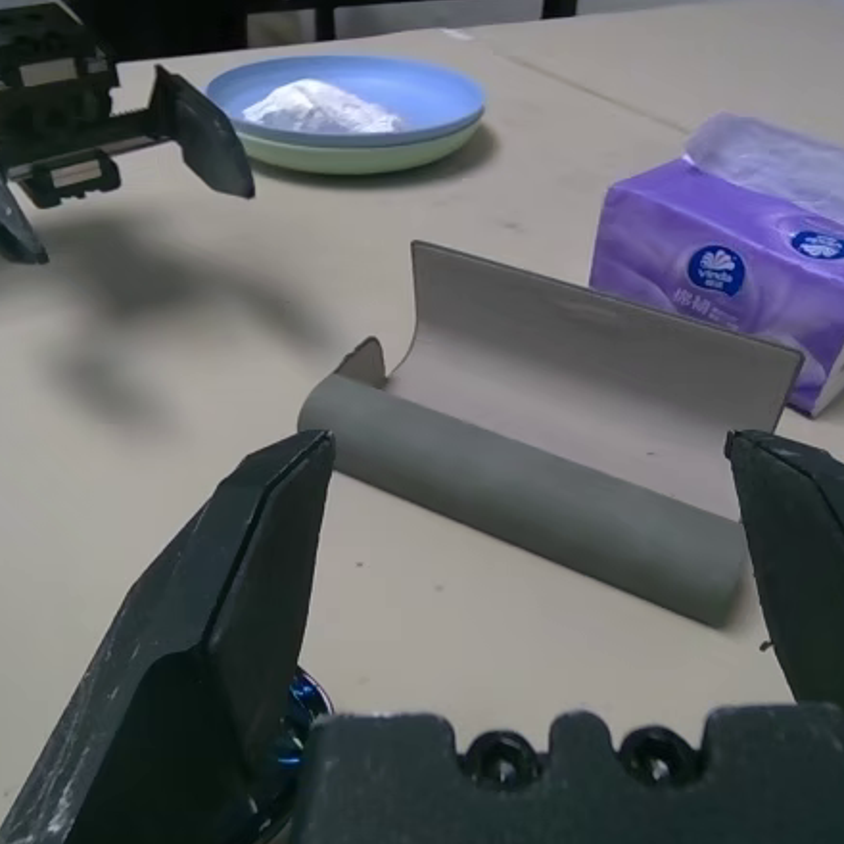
How long do you think the white tissue wad at (x=311, y=106) is?
A: 38.0 centimeters
B: 17.6 centimeters
C: 8.2 centimeters
D: 81.9 centimeters
C
Along the viewing direction, how far away is the purple tissue box at (x=703, y=248)?
A: 8.5 centimeters
B: 31.8 centimeters
C: 16.5 centimeters
D: 4.4 centimeters
B
Could you estimate how far the white tissue wad at (x=311, y=106) is from the camera?
A: 46.7 centimeters
B: 93.6 centimeters
A
